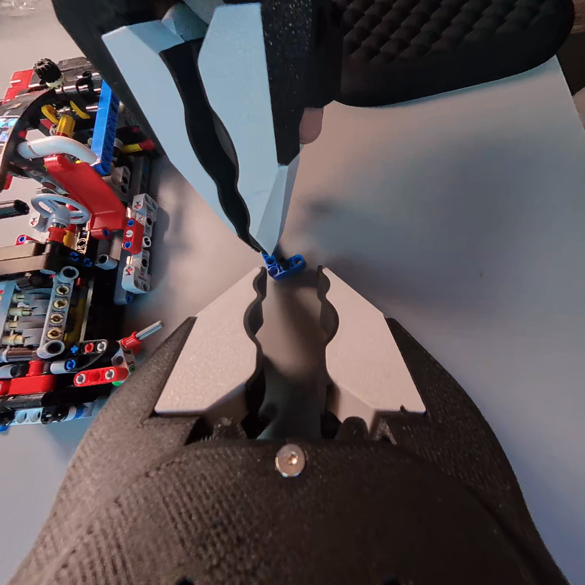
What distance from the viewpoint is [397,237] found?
15.7cm

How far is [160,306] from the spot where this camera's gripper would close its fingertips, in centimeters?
9.2

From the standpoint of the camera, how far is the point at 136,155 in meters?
0.191

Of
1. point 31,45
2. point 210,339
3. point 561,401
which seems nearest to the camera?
point 210,339

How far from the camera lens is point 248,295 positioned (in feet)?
0.349

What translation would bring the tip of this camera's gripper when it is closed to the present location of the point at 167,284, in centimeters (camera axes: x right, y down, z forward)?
(-8.5, 0.9, 1.5)

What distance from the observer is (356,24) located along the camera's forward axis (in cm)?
18.9

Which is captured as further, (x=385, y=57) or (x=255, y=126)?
(x=385, y=57)

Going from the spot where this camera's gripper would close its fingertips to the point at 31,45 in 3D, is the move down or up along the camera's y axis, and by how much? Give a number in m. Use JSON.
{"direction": "up", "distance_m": 0.263}

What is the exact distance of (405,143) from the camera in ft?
0.582

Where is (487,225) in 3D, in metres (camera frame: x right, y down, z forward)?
(0.120, -0.041, 0.152)

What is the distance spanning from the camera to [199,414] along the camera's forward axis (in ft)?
0.205

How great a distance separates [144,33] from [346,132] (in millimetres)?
144

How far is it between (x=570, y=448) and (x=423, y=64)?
244mm

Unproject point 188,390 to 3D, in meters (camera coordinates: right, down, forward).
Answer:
(-0.029, 0.027, 0.068)

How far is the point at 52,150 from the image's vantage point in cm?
13.0

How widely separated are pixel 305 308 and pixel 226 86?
109 millimetres

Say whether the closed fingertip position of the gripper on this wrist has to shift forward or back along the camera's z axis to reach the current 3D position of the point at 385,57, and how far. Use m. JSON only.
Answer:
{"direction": "forward", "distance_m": 0.023}

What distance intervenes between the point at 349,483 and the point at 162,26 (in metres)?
0.146

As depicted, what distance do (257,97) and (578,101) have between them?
11.70 inches

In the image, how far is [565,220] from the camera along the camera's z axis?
14.7cm

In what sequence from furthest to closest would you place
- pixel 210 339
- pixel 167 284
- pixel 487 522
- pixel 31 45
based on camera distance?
pixel 31 45 → pixel 167 284 → pixel 210 339 → pixel 487 522

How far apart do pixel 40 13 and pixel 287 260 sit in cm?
45.6

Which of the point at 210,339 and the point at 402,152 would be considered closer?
the point at 210,339

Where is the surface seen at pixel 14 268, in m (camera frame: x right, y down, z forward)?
(-0.137, -0.012, 0.121)

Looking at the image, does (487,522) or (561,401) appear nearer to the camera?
(487,522)

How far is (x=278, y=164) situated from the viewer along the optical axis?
93mm
